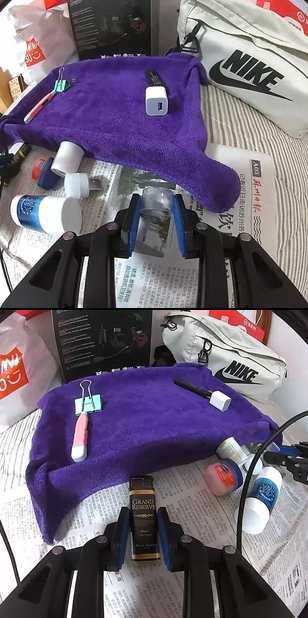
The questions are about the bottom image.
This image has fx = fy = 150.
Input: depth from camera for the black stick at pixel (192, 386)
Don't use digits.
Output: Two hundred fifty-three millimetres
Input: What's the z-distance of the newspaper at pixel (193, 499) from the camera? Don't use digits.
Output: One hundred thirty-five millimetres
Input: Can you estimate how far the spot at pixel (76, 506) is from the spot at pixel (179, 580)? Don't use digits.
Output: One hundred fifteen millimetres
